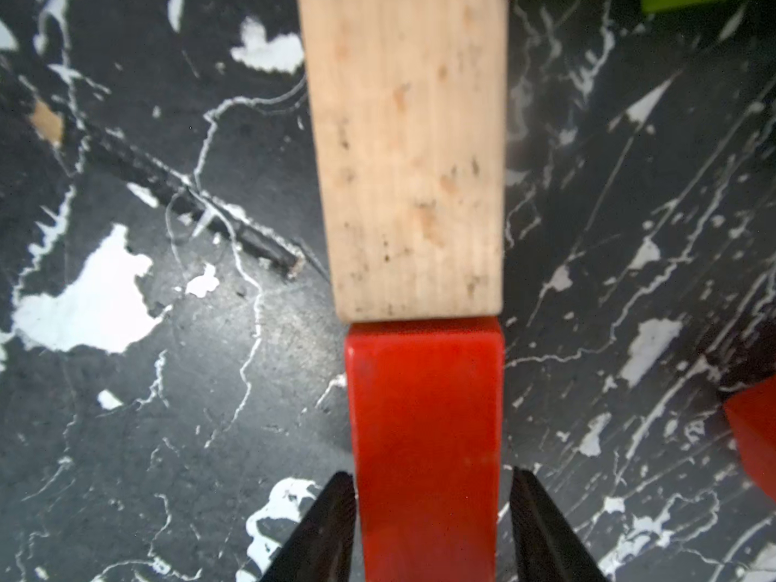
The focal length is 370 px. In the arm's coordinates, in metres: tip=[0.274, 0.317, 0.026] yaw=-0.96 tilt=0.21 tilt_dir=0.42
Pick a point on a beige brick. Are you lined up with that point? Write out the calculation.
Beige brick: pixel (413, 137)
Where the gripper would land: (439, 490)
Error right in the picture ~ -0.005 m
Error up in the picture ~ 0.079 m
Picture right, in the arm's axes = (cos(yaw), sin(yaw)) = (cos(-0.96), sin(-0.96)) = (0.574, -0.819)
Picture up, in the arm's axes = (-sin(yaw), cos(yaw)) = (0.819, 0.574)
Move = error right * picture right + error up * picture up = -0.005 * (0.574, -0.819) + 0.079 * (0.819, 0.574) = (0.062, 0.049) m
New position = tip + move = (0.274, 0.317) + (0.062, 0.049) = (0.336, 0.366) m
Distance to move = sqrt(0.062**2 + 0.049**2) = 0.079 m
Lined up (within 0.02 m)? 0.079 >= 0.02, so no
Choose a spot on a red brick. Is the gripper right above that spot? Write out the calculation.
Red brick: pixel (424, 431)
Where the gripper would land: (439, 490)
Error right in the picture ~ -0.004 m
Error up in the picture ~ 0.028 m
Picture right, in the arm's axes = (cos(yaw), sin(yaw)) = (cos(-0.96), sin(-0.96)) = (0.574, -0.819)
Picture up, in the arm's axes = (-sin(yaw), cos(yaw)) = (0.819, 0.574)
Move = error right * picture right + error up * picture up = -0.004 * (0.574, -0.819) + 0.028 * (0.819, 0.574) = (0.021, 0.019) m
New position = tip + move = (0.274, 0.317) + (0.021, 0.019) = (0.295, 0.336) m
Distance to move = sqrt(0.021**2 + 0.019**2) = 0.028 m
Lined up (within 0.02 m)? 0.028 >= 0.02, so no
